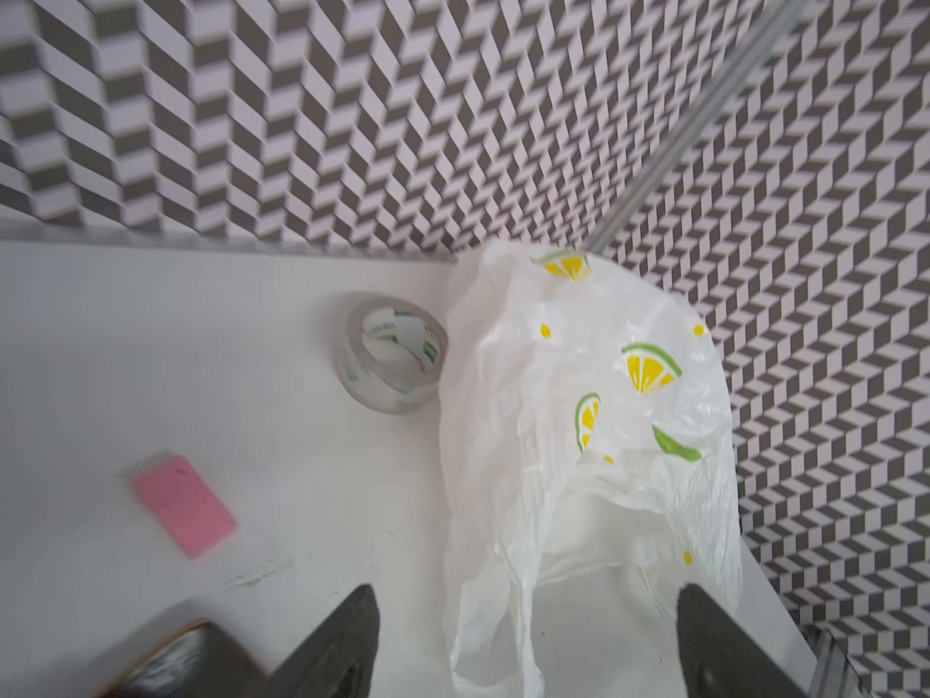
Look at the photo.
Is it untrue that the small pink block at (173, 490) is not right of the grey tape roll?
no
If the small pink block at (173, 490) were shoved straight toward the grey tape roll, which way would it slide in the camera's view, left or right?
right
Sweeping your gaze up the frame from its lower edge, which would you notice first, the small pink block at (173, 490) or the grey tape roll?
the small pink block
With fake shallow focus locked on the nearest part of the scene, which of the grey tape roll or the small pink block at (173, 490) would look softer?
the grey tape roll
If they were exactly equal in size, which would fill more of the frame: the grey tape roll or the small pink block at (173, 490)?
the small pink block
